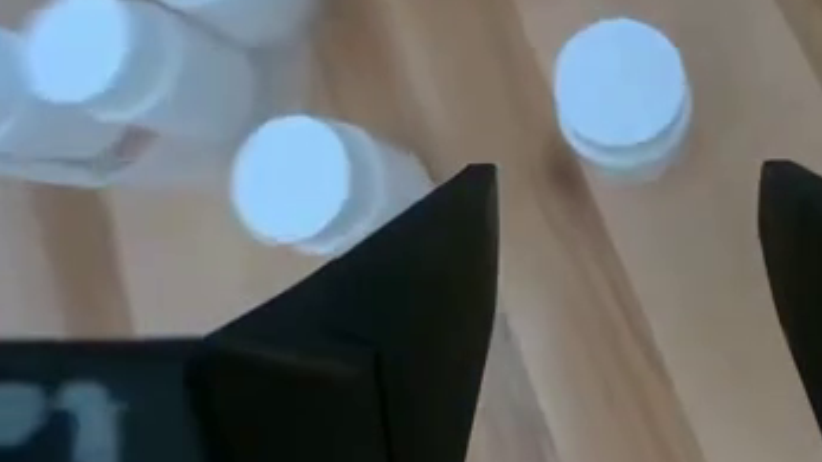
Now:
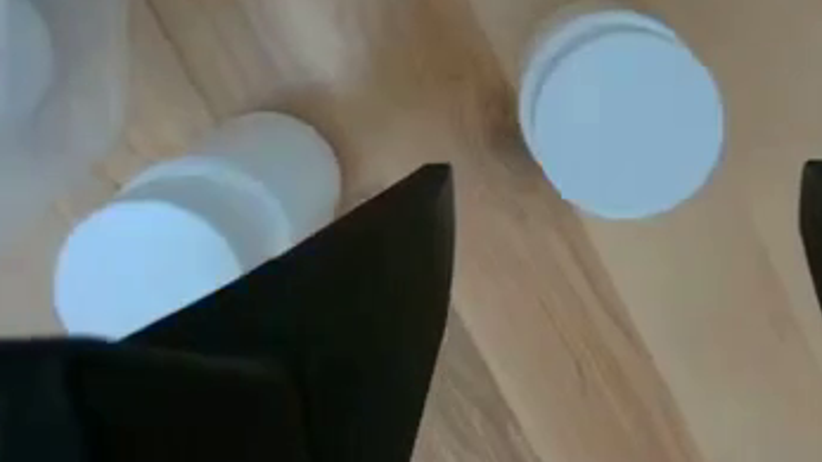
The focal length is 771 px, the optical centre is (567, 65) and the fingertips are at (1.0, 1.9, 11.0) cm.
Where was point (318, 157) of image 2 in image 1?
[418, 169]
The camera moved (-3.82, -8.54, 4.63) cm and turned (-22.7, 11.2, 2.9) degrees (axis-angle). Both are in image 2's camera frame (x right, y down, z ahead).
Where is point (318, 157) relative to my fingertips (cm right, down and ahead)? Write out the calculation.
Match in image 1: (418, 169)
Lens distortion: small
Corrected for the turn = (418, 169) rotated by (22.7, -11.2, -2.9) degrees = (243, -133)
Disparity in y = -133 - 157 = -290 px
Pixels from centre = -133 - 65 = -198 px
Depth = (focal length * move down - pixels from centre * move ahead) / disparity = (771 * (-8.54) - (-198) * 4.63) / (-290) = (-6584.34 - (-916.74)) / (-290) = -5667.6 / (-290) = 19.5 cm
Right of the camera = (x - centre x) * depth / focal length = (318 - 567) * 19.5 / 771 = -6.3 cm
Down from the camera = (y - centre y) * depth / focal length = (157 - 65) * 19.5 / 771 = 2.3 cm
From the fingertips = (right, down, depth) - fingertips = (-6.3, 2.3, 19.5) - (1.0, 1.9, 11.0) = (-7.3, 0.4, 8.5) cm
Would closing now pinch that exact spot? no
